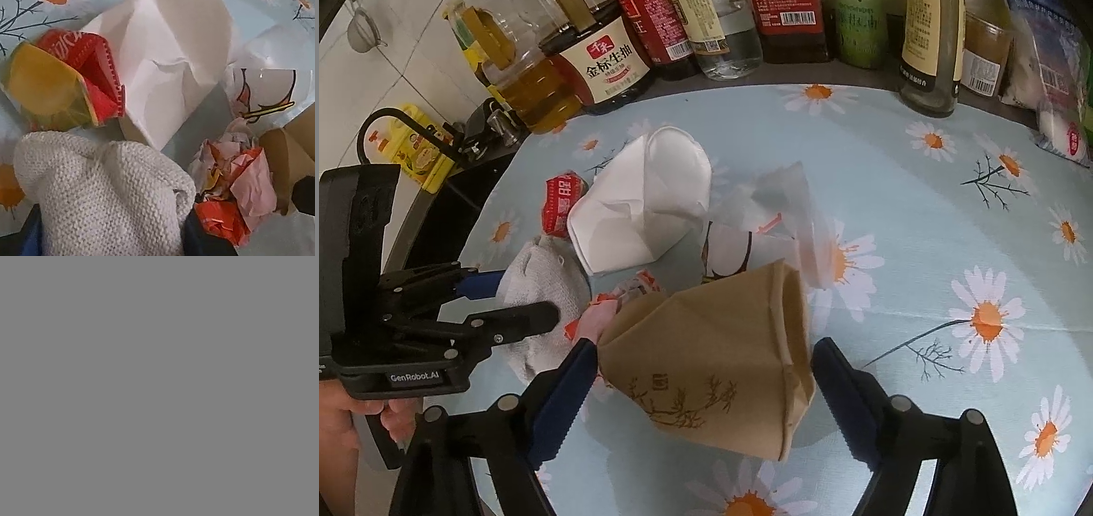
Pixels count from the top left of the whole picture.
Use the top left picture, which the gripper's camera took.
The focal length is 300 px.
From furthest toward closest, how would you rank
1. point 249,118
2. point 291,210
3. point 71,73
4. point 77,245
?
1. point 249,118
2. point 291,210
3. point 71,73
4. point 77,245

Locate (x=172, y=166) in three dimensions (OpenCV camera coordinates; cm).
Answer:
(0.5, 1.4, 10.8)

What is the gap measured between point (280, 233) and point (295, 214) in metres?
0.021

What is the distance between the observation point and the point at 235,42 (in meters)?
0.153

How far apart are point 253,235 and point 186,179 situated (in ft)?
0.299

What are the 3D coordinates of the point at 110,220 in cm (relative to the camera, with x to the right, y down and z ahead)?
(-1.5, 3.1, 9.4)

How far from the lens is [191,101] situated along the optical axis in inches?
6.44

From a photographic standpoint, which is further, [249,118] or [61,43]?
[249,118]

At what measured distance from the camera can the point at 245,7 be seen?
262mm

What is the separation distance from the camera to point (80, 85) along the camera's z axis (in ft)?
0.363

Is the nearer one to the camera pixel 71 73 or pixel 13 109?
pixel 71 73

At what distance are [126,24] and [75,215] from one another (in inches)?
3.69

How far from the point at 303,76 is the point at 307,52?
0.70 inches

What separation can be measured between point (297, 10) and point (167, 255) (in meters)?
0.327

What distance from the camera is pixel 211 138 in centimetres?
18.3

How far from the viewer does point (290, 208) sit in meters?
0.134

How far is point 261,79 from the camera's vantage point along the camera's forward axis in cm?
17.8

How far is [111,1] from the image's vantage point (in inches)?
7.86

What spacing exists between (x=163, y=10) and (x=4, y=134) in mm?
107

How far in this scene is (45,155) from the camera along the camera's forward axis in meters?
0.106

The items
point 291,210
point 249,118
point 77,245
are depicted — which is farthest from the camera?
point 249,118

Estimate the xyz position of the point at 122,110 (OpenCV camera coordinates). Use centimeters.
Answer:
(-1.4, -0.7, 11.5)
